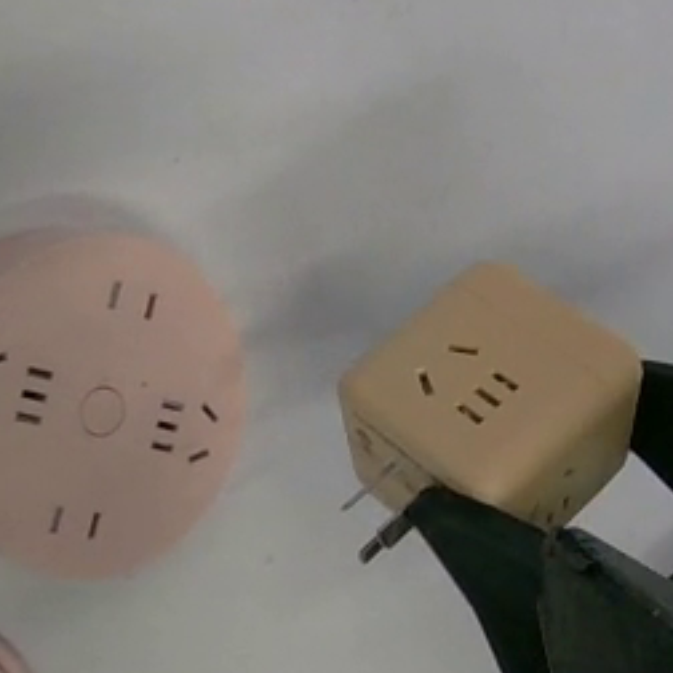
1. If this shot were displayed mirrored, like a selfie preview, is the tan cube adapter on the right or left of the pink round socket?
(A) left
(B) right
A
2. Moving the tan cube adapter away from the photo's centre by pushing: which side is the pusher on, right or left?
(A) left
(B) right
A
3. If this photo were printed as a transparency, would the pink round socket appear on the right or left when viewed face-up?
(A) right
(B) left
B
